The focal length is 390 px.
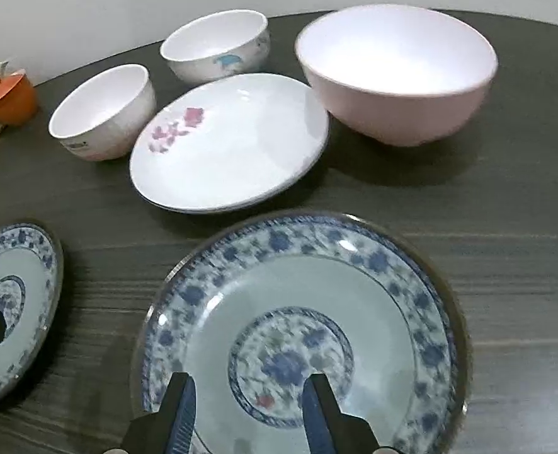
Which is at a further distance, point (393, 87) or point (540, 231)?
point (393, 87)

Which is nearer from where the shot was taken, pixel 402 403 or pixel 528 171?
pixel 402 403

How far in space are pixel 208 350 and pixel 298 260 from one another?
79 millimetres

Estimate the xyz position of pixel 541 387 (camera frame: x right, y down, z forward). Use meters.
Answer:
(0.157, 0.085, 0.176)

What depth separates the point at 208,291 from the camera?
242 millimetres

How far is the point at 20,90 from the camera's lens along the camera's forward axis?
1.512 ft

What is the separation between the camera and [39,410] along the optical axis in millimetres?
222

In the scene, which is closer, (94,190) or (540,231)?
(540,231)

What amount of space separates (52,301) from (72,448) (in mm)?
110

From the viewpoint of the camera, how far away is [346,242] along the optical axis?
0.785 feet

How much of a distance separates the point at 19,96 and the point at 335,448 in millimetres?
608

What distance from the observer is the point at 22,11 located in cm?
45.9

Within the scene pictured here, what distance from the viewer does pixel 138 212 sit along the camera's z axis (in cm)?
31.4

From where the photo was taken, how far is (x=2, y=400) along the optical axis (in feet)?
0.756

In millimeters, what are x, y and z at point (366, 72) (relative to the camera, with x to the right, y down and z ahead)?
(78, -137, 318)

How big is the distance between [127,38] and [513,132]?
531mm

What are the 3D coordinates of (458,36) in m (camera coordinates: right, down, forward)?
(0.147, -0.160, 0.267)

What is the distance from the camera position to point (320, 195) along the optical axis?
28.5cm

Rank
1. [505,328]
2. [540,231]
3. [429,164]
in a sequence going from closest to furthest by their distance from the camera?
1. [505,328]
2. [540,231]
3. [429,164]

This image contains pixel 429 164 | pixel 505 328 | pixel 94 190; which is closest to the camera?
pixel 505 328

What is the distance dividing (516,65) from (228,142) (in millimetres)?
331

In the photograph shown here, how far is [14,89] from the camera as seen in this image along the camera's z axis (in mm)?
449

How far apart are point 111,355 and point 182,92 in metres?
0.298
